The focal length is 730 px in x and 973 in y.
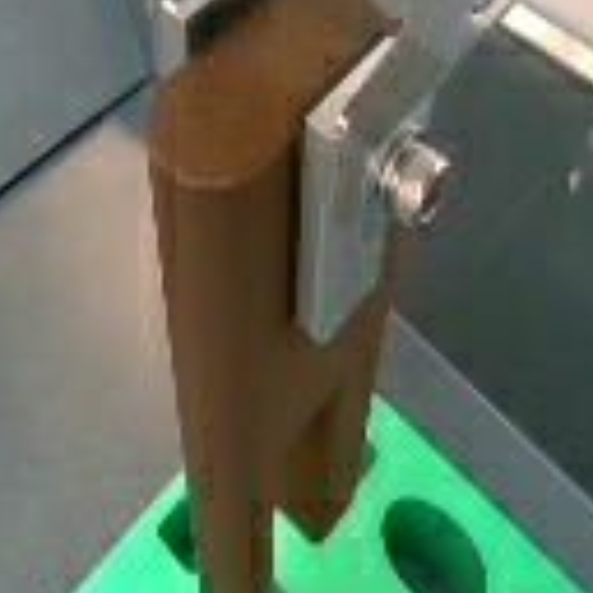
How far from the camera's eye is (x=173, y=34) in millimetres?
127

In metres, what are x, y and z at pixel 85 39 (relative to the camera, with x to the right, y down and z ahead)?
(-0.165, -0.150, 0.569)

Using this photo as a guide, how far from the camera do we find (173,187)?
112mm

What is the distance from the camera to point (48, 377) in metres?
0.44

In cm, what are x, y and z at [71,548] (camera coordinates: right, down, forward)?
(-12.6, 10.6, 38.9)

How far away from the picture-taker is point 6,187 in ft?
1.72

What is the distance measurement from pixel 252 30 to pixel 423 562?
312 mm

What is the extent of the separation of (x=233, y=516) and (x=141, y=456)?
26.2cm

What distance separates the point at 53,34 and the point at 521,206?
0.36 metres

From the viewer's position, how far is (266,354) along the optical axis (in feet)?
0.47

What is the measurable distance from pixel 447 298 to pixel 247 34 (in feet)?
1.13

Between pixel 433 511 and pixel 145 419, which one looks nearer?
pixel 433 511

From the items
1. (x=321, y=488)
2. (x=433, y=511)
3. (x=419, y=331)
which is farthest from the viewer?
(x=419, y=331)

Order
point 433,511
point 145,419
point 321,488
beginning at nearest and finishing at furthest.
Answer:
point 321,488
point 433,511
point 145,419

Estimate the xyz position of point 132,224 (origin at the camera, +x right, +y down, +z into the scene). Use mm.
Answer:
(-117, -38, 512)

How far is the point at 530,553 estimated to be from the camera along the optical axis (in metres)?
0.35

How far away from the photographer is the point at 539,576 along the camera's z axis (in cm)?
34.7

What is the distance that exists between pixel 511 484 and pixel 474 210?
12.1cm

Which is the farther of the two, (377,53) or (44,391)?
(44,391)

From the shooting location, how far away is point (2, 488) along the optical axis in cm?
40.4

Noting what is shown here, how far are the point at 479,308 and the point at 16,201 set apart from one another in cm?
32.6

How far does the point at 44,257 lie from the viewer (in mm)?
493

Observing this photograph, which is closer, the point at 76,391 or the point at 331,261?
the point at 331,261
